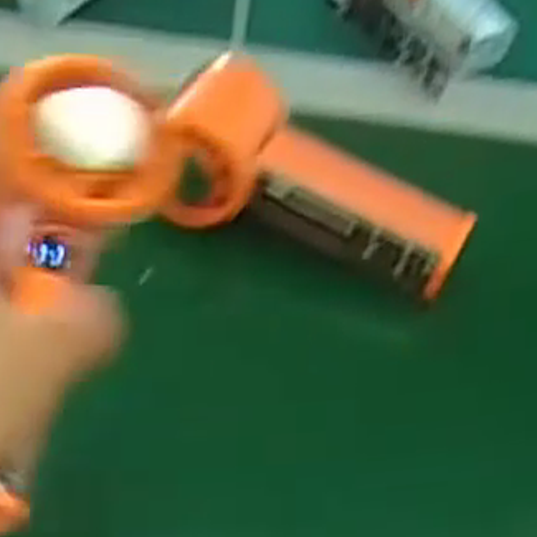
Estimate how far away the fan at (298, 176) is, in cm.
53.2
